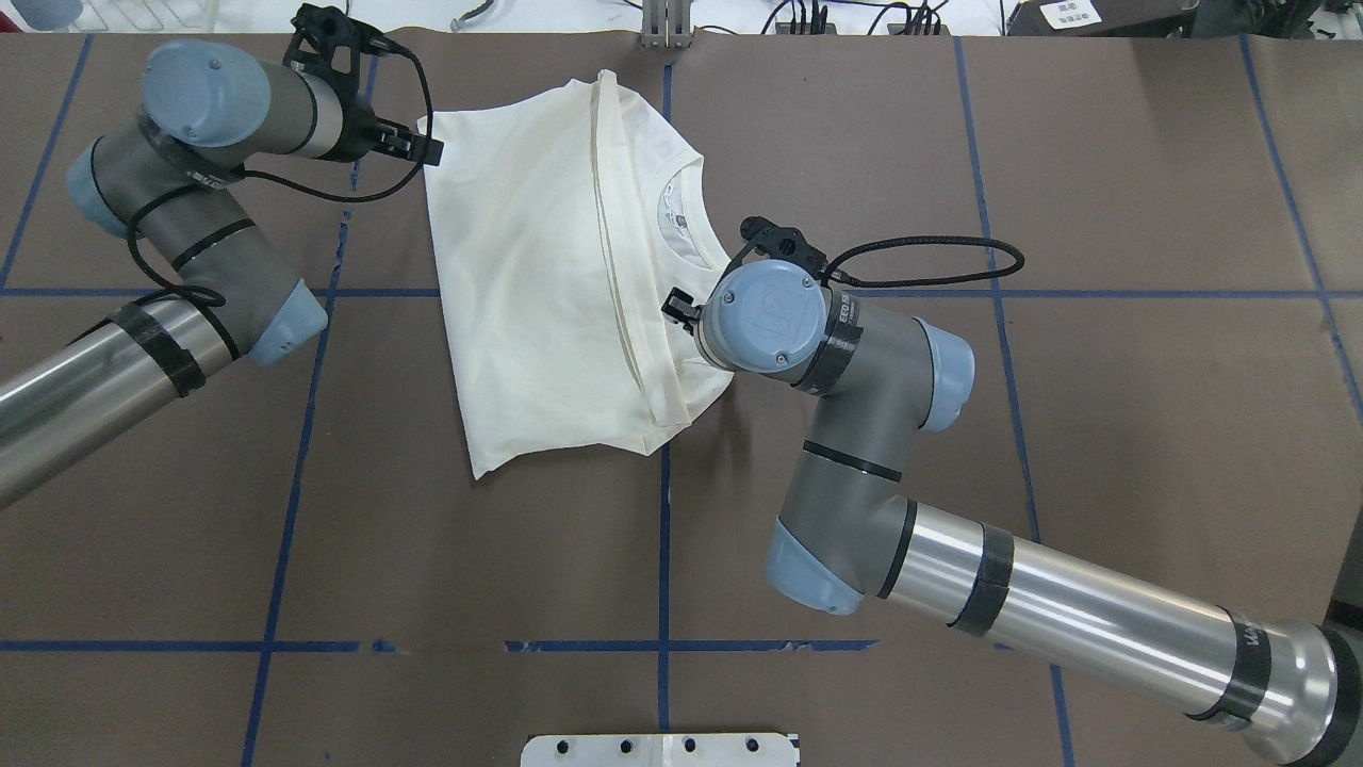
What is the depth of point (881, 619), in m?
0.77
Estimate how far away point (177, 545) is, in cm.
78.7
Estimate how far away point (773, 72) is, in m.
1.02
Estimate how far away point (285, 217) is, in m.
0.93
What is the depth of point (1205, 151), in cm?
98.0
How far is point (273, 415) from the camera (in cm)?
83.5
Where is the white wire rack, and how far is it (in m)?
(97, 16), 1.157 m
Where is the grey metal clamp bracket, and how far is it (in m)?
(664, 23), 0.990 m
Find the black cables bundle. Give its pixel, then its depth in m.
(922, 16), 1.127 m
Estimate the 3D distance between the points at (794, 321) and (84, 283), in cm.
89.0
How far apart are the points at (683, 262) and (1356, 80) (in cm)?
97.1
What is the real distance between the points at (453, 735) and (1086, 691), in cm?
63.0
